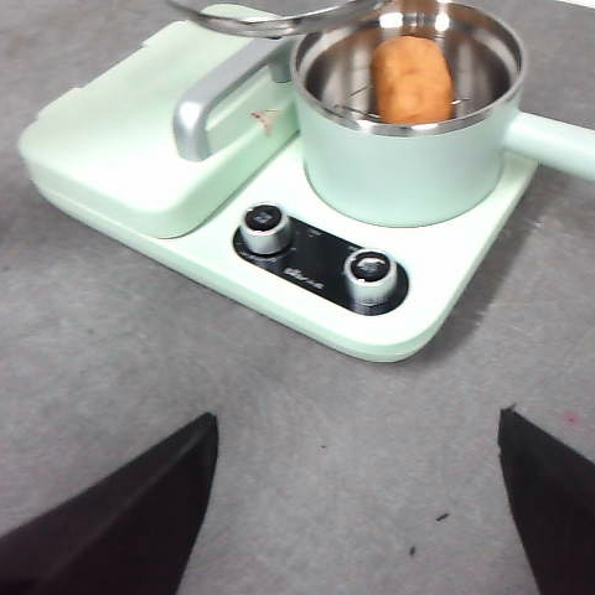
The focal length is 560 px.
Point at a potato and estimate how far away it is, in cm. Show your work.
Position in the image: (413, 83)
Endpoints: (373, 79), (451, 79)
Span in the image = 451 - 373 = 78 px
Actual span ≈ 5.4 cm
Depth = focal length × actual span / span in the image = 560 × 5.4 / 78 = 38.8 cm
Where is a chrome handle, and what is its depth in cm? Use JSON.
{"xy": [203, 96], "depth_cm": 38.3}
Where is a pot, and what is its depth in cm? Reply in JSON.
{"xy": [386, 174], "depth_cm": 36.1}
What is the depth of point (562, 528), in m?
0.09
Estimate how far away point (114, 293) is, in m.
0.44
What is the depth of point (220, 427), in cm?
37.2
